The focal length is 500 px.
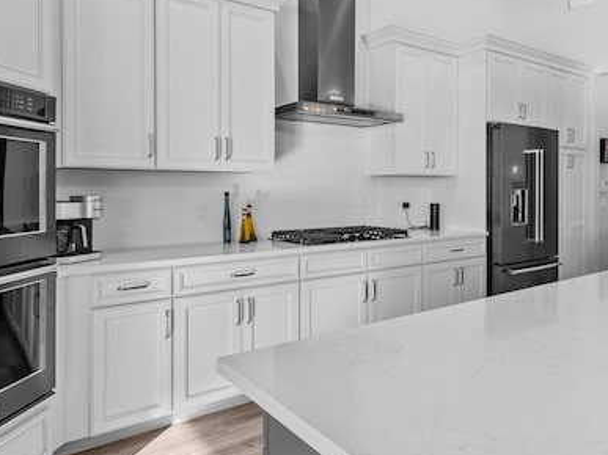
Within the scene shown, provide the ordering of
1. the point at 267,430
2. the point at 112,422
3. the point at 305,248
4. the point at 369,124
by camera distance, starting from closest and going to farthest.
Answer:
1. the point at 267,430
2. the point at 112,422
3. the point at 305,248
4. the point at 369,124

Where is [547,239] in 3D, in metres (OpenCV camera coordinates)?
(2.05, 0.10, 4.11)

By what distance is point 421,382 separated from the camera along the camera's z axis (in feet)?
2.91

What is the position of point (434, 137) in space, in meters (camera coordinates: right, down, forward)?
(1.03, -0.71, 3.85)

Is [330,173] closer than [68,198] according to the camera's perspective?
No

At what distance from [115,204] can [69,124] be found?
1.91ft

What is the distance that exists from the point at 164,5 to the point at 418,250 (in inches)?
86.2

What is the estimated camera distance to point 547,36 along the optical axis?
16.6ft

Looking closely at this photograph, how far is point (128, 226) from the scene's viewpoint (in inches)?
116

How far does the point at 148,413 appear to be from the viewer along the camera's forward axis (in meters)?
2.55

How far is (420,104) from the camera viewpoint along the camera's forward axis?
374 centimetres

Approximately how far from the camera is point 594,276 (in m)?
1.83

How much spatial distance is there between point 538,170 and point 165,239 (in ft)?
9.64

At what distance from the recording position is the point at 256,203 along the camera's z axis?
3.40 metres

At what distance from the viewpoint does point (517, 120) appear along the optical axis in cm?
398

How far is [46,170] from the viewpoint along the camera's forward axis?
2.11 meters

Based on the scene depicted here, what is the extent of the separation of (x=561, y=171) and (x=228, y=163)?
3.15m

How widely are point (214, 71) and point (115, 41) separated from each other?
0.53m

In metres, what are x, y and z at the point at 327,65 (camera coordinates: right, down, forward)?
(0.16, -1.09, 3.30)

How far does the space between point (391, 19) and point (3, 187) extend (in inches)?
126

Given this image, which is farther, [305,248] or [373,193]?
[373,193]

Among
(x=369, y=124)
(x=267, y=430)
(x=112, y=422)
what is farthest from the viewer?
(x=369, y=124)
